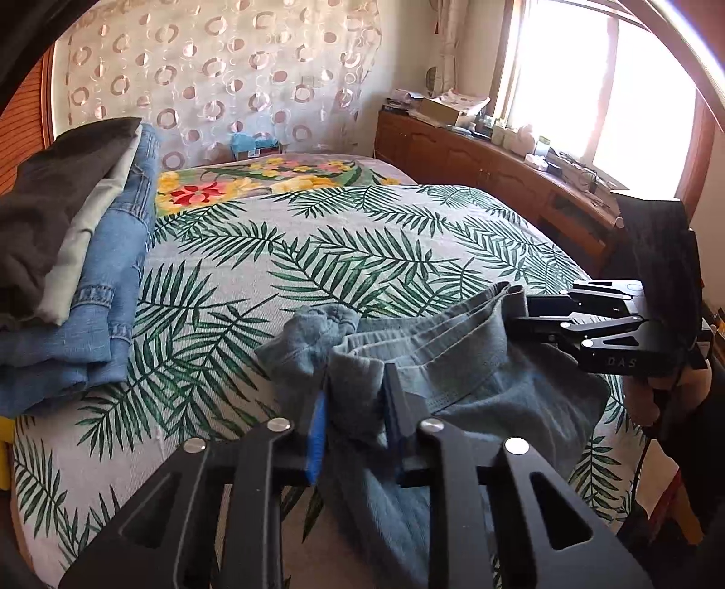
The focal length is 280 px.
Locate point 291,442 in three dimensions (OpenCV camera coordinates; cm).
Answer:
(-1.8, 3.9, 7.2)

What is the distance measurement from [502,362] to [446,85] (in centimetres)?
218.7

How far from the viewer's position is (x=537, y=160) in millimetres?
1081

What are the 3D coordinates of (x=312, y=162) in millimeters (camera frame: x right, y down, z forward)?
(-199, -655, 1167)

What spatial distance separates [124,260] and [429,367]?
0.199m

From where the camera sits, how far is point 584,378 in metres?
0.163

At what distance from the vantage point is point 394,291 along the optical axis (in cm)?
22.3

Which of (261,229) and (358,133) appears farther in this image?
(358,133)

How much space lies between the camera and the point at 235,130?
147.9cm

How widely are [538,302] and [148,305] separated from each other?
309 millimetres

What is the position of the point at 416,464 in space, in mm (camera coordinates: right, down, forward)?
(16, 42, 65)

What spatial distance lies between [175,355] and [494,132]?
76.58 inches

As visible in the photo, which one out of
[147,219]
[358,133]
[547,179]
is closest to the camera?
[147,219]

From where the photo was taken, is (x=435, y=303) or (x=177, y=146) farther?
(x=177, y=146)

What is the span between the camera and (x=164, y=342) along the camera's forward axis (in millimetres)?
158

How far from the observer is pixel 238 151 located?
59.33 inches

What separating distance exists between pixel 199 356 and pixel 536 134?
5.933 feet

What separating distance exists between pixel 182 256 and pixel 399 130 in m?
1.973

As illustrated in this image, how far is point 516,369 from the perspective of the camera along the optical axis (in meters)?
0.167

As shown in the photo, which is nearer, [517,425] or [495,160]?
[517,425]

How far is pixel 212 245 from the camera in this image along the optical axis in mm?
234

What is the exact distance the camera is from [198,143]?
1.406 m

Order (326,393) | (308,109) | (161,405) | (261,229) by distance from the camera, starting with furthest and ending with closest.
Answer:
(308,109), (261,229), (161,405), (326,393)
